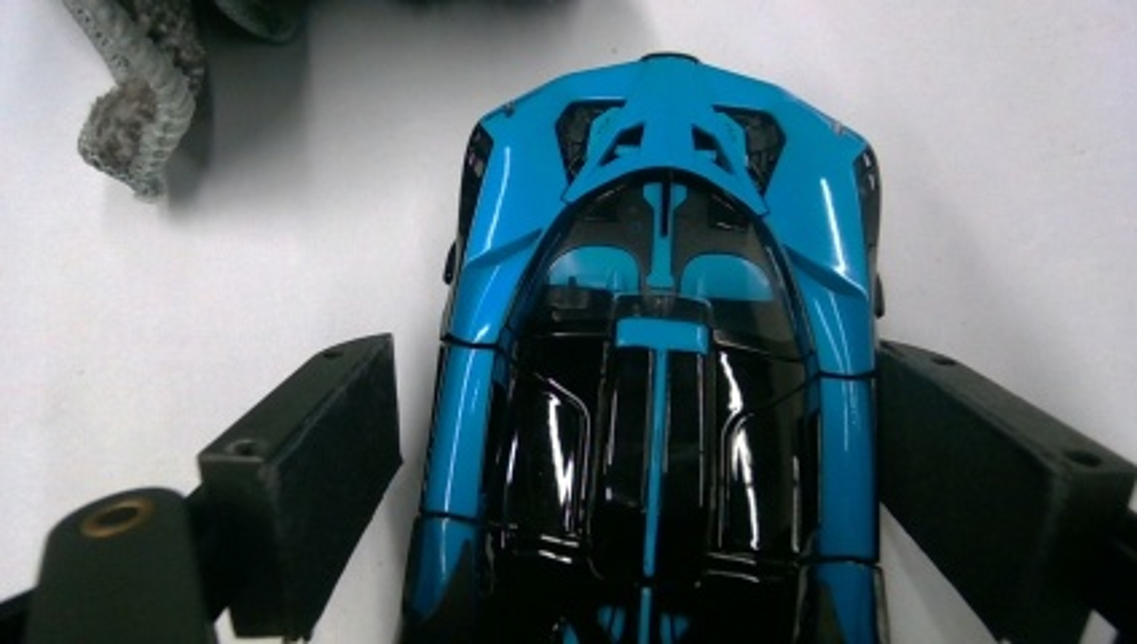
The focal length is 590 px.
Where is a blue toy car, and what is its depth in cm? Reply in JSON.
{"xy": [650, 508], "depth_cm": 6.4}
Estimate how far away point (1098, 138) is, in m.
0.117
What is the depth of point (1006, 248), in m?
0.111
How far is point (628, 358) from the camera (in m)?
0.069
